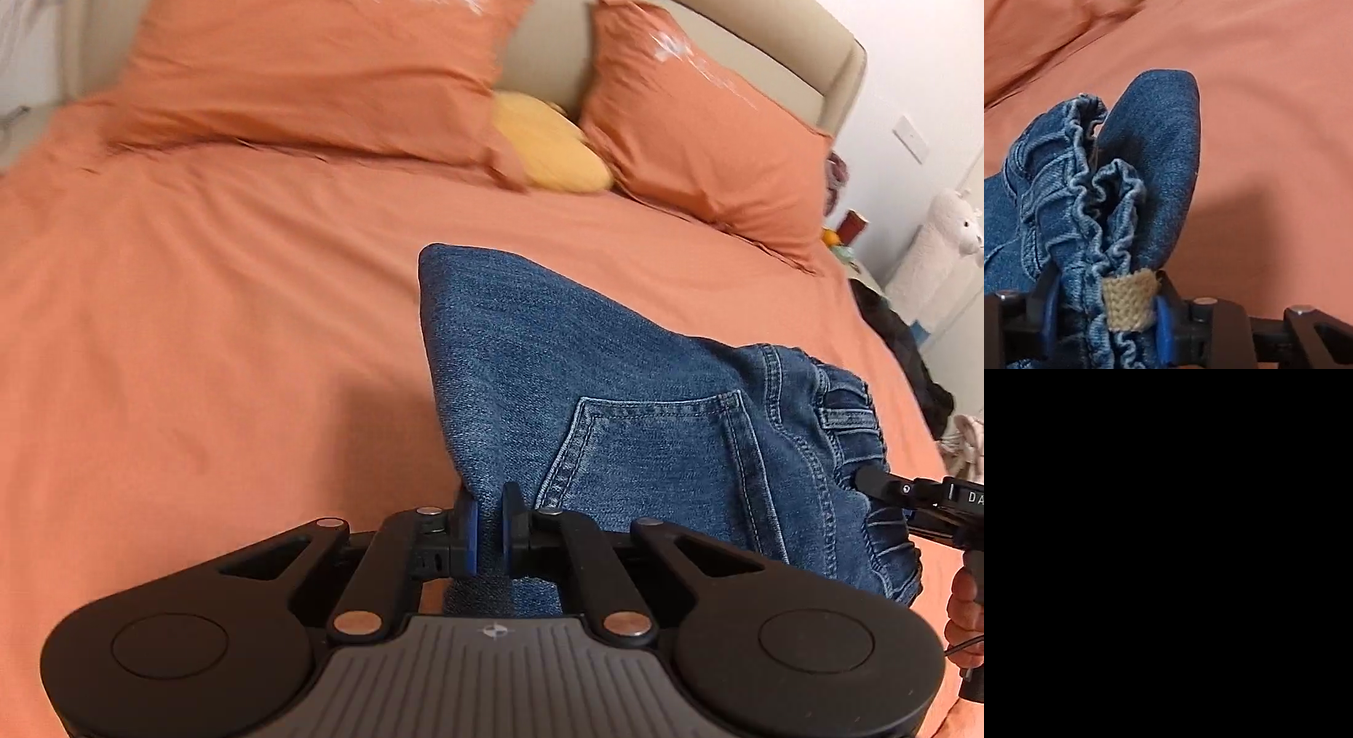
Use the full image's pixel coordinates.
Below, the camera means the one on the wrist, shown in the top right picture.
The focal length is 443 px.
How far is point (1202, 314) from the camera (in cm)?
9.5
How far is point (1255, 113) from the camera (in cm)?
38.9
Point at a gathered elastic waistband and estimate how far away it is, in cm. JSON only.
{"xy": [1089, 200], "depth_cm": 13.8}
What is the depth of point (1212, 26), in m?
0.50
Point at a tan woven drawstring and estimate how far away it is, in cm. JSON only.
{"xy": [1127, 301], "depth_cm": 11.7}
